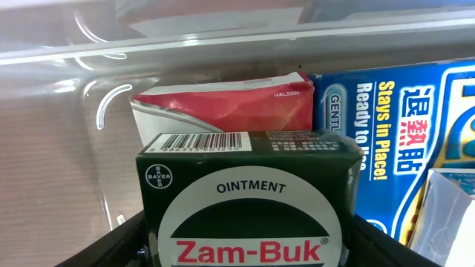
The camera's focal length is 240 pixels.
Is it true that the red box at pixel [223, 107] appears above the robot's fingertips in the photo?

yes

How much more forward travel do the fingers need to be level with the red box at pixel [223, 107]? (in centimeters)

1.3 cm

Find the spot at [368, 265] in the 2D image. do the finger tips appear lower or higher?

higher

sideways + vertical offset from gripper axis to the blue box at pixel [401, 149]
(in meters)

right 0.067 m / up 0.024 m

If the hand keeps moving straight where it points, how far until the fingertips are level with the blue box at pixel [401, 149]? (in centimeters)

1.4 cm

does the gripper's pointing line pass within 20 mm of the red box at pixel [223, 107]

no

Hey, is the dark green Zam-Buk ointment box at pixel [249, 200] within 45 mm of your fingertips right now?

yes

